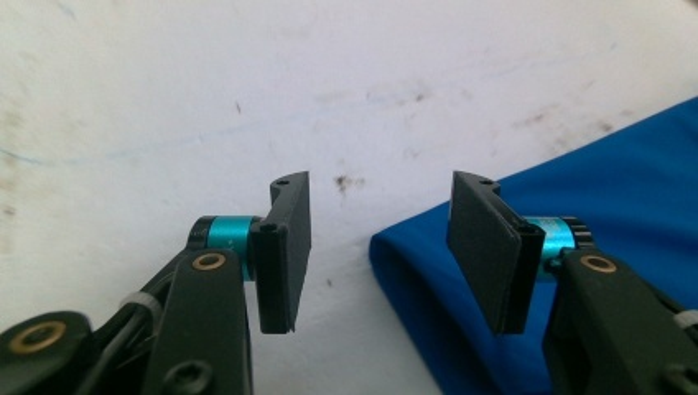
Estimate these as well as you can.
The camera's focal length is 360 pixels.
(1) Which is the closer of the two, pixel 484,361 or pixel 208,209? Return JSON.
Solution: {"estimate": "pixel 484,361"}
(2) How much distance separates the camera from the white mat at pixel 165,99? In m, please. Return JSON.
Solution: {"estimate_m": 0.152}
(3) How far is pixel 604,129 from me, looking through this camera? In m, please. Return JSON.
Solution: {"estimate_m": 0.220}
